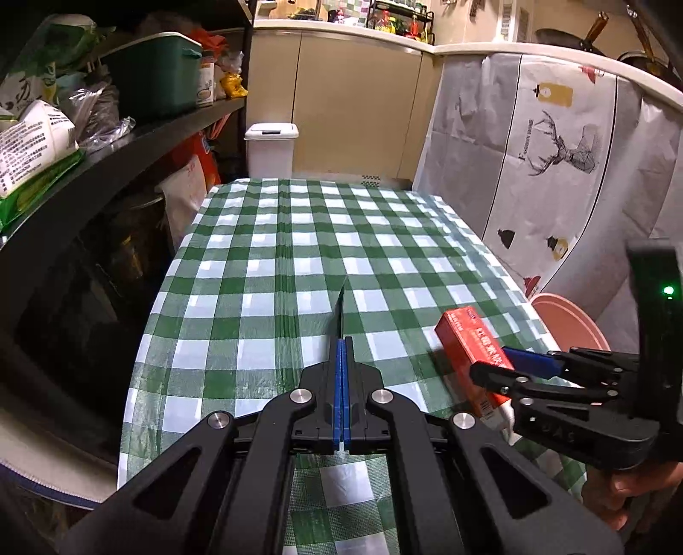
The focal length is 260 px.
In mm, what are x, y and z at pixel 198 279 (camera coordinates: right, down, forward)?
(-160, 1, 261)

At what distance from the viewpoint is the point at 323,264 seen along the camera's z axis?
0.309 meters

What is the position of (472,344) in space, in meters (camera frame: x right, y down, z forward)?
(0.102, 0.052, 0.183)

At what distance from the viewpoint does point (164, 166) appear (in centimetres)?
42.8

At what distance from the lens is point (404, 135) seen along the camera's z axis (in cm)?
111.1

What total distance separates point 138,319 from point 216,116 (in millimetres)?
489

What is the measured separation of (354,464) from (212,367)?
13.4 cm

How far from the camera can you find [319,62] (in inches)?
32.25

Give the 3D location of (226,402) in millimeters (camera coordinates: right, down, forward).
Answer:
(-88, 94, 169)

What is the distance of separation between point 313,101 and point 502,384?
3.851 ft

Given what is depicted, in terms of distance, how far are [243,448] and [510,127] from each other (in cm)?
84.7

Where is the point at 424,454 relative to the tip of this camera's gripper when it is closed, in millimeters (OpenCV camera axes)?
(21, 9, -78)

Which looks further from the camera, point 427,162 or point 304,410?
point 427,162

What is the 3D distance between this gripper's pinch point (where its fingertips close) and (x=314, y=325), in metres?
0.112

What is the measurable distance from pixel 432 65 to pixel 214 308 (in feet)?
4.318

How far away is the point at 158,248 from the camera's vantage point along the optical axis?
479 millimetres

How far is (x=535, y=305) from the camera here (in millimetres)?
387

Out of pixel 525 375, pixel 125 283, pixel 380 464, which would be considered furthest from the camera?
pixel 125 283

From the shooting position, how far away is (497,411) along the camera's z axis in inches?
5.75

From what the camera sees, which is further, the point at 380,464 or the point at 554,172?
the point at 554,172

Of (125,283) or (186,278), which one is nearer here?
(186,278)

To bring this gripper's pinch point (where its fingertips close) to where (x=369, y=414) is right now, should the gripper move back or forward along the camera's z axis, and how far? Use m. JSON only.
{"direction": "back", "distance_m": 0.056}

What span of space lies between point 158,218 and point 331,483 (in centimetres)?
53.8

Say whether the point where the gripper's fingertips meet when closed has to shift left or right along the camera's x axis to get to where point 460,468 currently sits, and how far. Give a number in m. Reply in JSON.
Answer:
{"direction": "right", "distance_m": 0.031}

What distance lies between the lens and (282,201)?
0.424m

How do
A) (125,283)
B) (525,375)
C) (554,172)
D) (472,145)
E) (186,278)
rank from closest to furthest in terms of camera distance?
(525,375)
(186,278)
(125,283)
(554,172)
(472,145)

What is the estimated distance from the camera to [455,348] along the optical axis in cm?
19.2
